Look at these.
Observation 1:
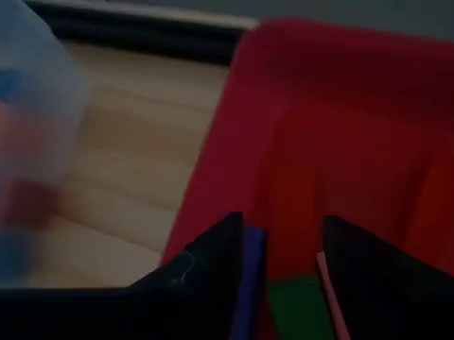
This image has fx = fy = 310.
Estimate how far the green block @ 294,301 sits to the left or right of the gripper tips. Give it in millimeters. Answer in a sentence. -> That's 6 millimetres right.
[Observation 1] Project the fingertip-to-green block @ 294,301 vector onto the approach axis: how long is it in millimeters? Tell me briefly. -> Approx. 13 millimetres.
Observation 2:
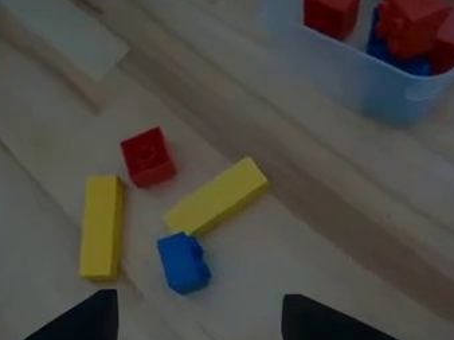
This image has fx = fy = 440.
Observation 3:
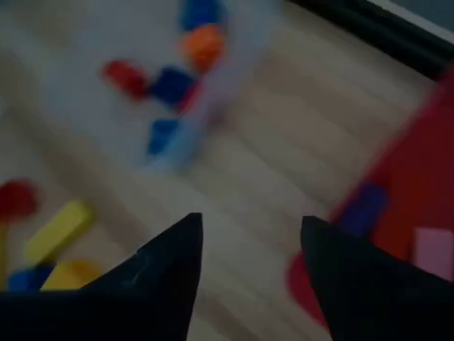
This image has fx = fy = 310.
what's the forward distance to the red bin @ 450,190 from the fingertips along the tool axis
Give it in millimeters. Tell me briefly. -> Around 111 millimetres to go.
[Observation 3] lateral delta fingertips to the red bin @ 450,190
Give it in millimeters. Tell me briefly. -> About 155 millimetres right.
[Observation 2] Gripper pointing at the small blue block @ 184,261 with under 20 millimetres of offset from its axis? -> No.
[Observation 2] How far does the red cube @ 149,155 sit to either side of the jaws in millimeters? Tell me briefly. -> About 22 millimetres left, I think.
